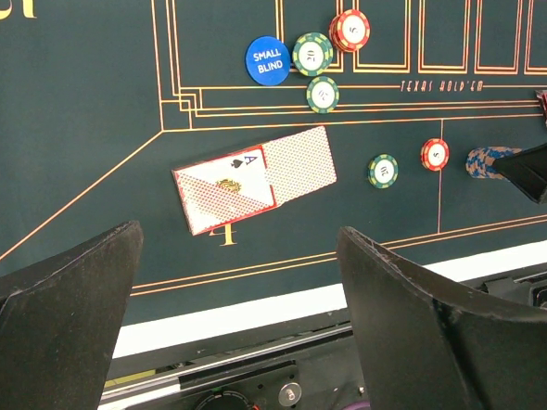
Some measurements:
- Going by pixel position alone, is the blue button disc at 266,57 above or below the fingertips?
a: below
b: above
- b
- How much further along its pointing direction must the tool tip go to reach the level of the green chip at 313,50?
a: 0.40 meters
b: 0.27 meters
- b
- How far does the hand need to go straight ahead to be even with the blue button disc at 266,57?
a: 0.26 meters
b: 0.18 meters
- a
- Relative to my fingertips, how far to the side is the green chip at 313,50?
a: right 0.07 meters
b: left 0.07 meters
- a
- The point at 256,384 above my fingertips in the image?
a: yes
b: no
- b
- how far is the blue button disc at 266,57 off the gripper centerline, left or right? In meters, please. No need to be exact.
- Right 0.02 meters.
